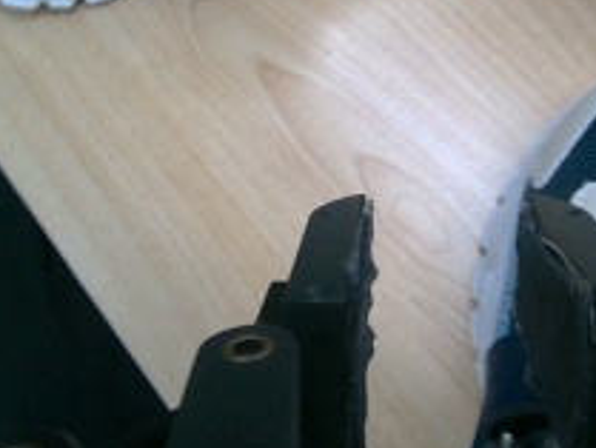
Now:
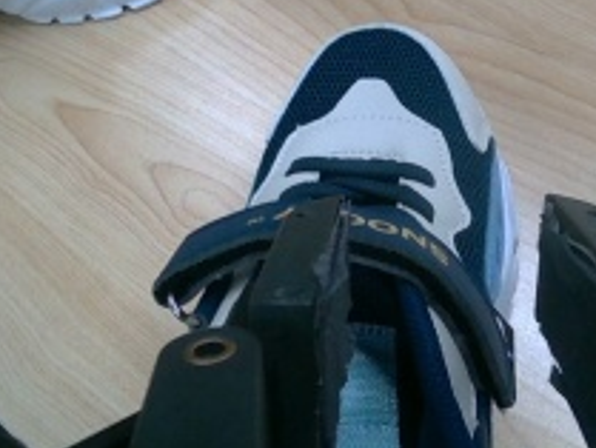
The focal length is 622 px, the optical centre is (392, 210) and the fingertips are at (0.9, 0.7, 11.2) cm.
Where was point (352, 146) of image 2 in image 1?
out of view
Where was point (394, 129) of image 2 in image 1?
out of view
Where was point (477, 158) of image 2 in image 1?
out of view
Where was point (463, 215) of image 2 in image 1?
out of view
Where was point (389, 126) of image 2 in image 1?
out of view
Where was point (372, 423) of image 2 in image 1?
out of view
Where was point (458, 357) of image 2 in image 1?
out of view
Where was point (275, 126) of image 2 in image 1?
[550, 169]
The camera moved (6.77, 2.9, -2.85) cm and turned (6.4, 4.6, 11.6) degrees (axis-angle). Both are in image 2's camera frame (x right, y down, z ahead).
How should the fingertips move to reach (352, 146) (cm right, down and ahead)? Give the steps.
In image 1: out of view, so can't triangulate
Depth by eye: about 18.9 cm
Right of the camera = (x - centre x) * depth / focal length = (352 - 392) * 18.9 / 622 = -1.2 cm
Down from the camera = (y - centre y) * depth / focal length = (146 - 210) * 18.9 / 622 = -1.9 cm
From the fingertips = (right, down, depth) - fingertips = (-1.2, -1.9, 18.9) - (0.9, 0.7, 11.2) = (-2.1, -2.6, 7.7) cm
Between the fingers? no
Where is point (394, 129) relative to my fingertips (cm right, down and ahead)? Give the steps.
In image 1: out of view, so can't triangulate
Depth by eye: about 19.2 cm
Right of the camera = (x - centre x) * depth / focal length = (394 - 392) * 19.2 / 622 = 0.1 cm
Down from the camera = (y - centre y) * depth / focal length = (129 - 210) * 19.2 / 622 = -2.5 cm
From the fingertips = (right, down, depth) - fingertips = (0.1, -2.5, 19.2) - (0.9, 0.7, 11.2) = (-0.8, -3.2, 8.0) cm
Between the fingers? no
